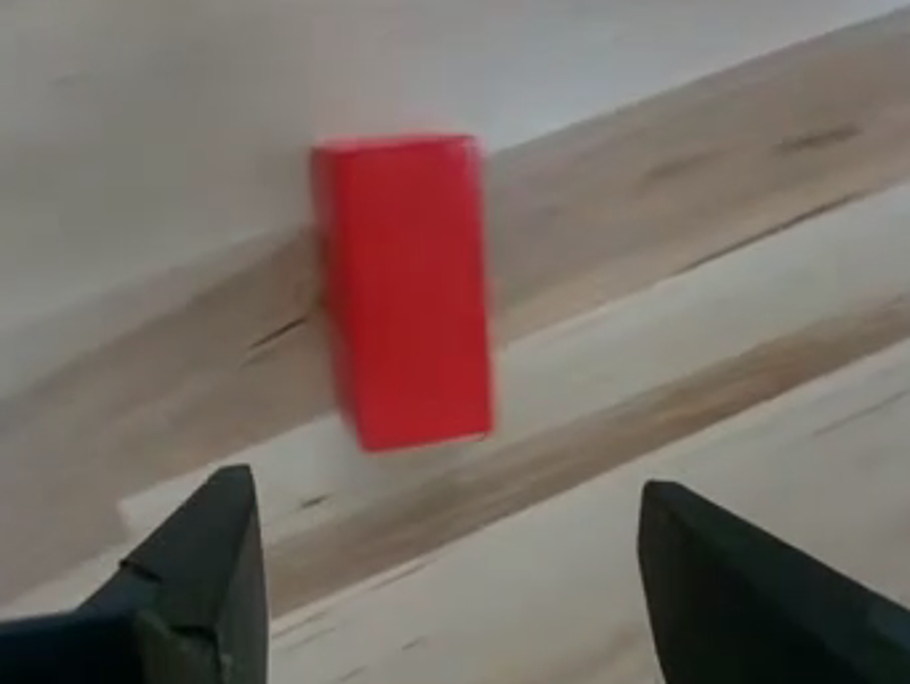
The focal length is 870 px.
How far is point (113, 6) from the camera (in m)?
0.168
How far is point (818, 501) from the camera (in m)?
0.251
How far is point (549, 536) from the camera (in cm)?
22.8
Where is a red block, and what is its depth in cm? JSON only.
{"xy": [397, 184], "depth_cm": 16.7}
